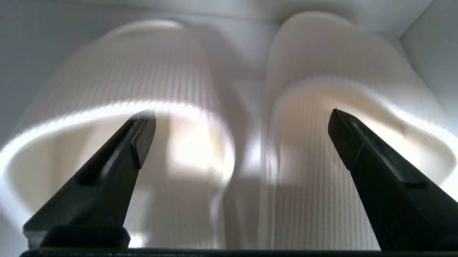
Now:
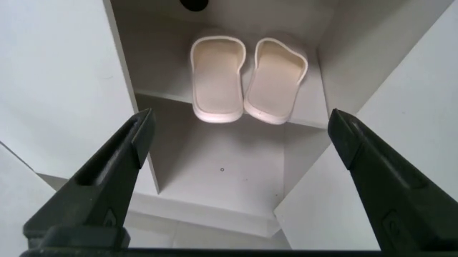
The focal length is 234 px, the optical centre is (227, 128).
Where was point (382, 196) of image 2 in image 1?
on the gripper
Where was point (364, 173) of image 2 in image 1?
on the gripper
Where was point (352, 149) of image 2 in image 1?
on the gripper
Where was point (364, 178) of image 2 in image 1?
on the gripper
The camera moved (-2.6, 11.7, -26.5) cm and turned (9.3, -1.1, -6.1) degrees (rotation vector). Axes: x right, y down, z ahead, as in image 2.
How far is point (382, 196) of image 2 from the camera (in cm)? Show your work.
Same point in image 1: it moves with the camera, so can't triangulate
Depth ≈ 8.6 cm
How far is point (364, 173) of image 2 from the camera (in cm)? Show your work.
Same point in image 1: it moves with the camera, so can't triangulate
Depth ≈ 9.8 cm
